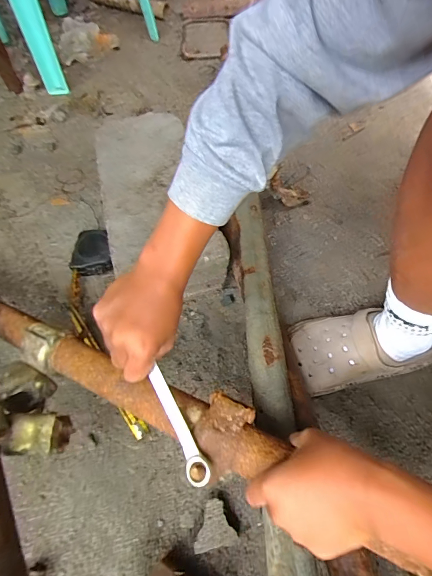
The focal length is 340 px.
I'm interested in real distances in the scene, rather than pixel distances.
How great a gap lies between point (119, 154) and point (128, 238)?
20.4 centimetres

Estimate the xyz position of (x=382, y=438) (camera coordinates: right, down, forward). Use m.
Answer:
(0.245, 0.221, 0.494)

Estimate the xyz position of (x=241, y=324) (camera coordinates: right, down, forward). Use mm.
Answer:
(45, 64, 596)

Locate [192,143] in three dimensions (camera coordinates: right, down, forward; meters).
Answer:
(-0.021, -0.125, 0.291)

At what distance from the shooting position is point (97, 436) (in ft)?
1.69

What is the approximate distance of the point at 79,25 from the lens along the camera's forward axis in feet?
3.66

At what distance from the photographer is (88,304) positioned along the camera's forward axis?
633 millimetres

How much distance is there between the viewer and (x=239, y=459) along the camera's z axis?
0.33m

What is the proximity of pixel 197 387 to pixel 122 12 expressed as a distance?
135.0 cm

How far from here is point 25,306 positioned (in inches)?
24.86

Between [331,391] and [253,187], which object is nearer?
[253,187]

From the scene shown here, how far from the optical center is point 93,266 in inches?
24.82

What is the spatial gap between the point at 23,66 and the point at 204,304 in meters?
1.01

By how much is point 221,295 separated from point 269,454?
0.34 metres

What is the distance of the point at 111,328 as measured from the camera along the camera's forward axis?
0.32m

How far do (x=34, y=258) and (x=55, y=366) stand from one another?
0.34 meters

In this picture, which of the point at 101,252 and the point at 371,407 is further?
the point at 101,252

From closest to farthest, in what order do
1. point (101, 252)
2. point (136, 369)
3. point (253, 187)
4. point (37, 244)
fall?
point (253, 187) → point (136, 369) → point (101, 252) → point (37, 244)

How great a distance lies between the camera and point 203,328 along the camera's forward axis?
593mm

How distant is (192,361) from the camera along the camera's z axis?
0.57 m

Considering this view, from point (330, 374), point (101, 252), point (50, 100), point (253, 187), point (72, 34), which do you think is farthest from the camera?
point (72, 34)

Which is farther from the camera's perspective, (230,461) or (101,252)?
(101,252)

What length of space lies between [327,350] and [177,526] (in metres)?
0.32
